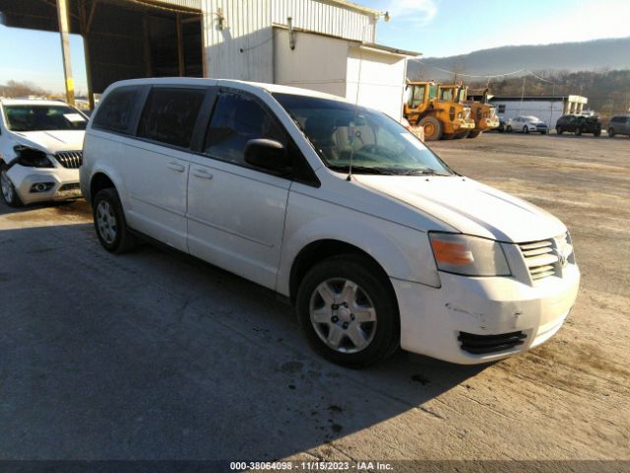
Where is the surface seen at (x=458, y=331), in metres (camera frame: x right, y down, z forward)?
(0.79, 0.52, 2.51)

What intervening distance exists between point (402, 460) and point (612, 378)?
1.70 metres

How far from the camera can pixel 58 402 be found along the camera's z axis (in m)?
2.59

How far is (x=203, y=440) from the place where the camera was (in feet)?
7.63

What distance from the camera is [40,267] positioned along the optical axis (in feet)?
15.3

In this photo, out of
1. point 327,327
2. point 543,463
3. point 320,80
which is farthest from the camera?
point 320,80

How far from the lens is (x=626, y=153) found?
846 inches

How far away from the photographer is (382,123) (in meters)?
3.99

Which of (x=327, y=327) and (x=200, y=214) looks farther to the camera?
(x=200, y=214)

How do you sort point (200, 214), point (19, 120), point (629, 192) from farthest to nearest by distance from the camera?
point (629, 192) → point (19, 120) → point (200, 214)

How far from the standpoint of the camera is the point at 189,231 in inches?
153

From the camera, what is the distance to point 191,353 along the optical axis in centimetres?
314

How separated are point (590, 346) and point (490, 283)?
5.04 ft

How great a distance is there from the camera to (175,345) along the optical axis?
3.23 metres

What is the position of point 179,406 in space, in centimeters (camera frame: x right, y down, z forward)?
(-77, 96, 258)

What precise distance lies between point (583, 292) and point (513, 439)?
264cm

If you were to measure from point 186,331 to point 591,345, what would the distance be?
3038 millimetres

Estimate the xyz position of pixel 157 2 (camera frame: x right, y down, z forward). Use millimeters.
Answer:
(-5490, -8175, 15938)

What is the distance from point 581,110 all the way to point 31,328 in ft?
235

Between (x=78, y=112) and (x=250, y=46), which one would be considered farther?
(x=250, y=46)

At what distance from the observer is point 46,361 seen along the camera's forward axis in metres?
3.00

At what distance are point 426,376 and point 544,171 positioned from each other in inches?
489

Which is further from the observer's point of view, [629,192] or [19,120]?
[629,192]
